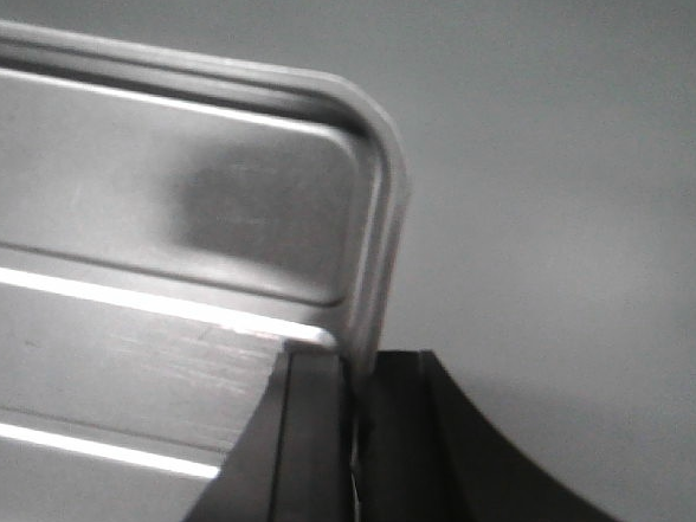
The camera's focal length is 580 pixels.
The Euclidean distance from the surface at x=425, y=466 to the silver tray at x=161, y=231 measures 0.076m.
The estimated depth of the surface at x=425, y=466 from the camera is 0.084m.
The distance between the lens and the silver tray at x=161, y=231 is 0.128m.
